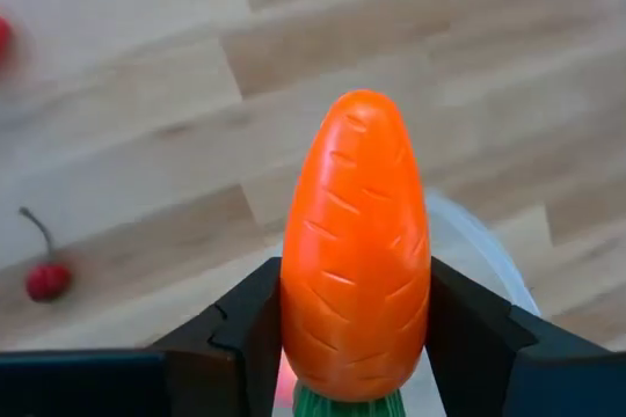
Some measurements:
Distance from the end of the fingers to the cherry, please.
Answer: 18.7 cm.
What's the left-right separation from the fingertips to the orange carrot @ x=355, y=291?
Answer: 0.3 cm left.
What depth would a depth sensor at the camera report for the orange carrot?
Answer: 8.0 cm.
